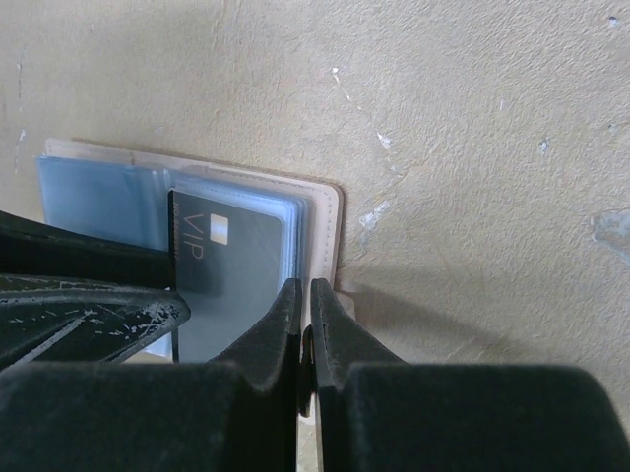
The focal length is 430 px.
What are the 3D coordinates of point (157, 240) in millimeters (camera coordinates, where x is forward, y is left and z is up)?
(184, 68, -2)

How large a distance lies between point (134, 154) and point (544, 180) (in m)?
0.166

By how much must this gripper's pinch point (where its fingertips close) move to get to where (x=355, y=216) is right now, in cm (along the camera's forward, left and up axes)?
(0.0, -1.7, 2.4)

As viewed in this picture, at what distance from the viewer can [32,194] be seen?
0.799 ft

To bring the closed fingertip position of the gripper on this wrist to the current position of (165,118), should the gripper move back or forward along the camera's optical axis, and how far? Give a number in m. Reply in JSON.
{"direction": "forward", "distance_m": 0.030}

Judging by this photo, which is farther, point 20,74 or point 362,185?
point 20,74

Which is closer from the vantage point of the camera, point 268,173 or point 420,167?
point 420,167

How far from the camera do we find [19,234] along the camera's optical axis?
157 mm

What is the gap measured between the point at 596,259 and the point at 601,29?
59 millimetres

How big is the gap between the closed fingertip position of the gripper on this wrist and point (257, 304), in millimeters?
29

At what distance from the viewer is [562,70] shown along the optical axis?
111 mm

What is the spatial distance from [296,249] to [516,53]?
0.298ft

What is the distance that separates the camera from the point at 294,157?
155 millimetres

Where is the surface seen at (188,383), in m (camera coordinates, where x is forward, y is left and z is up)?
(0.033, 0.010, -0.012)

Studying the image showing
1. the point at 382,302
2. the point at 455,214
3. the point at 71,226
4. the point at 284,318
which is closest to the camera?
the point at 284,318

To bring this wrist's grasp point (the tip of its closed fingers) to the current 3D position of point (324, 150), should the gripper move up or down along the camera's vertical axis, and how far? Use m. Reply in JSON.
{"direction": "up", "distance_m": 0.047}

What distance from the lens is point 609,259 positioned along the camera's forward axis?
0.382ft

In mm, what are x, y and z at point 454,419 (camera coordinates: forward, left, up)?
(31, -10, -14)

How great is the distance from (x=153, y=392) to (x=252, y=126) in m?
0.139

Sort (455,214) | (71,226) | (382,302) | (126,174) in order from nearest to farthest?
(455,214) < (382,302) < (126,174) < (71,226)

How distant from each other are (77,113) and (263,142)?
4.31 inches

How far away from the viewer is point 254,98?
157mm

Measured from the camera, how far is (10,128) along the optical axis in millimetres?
237

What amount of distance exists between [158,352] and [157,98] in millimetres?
115

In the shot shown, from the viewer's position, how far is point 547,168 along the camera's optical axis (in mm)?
118

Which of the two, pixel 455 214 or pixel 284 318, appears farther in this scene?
pixel 455 214

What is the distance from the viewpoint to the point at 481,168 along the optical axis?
0.414 ft
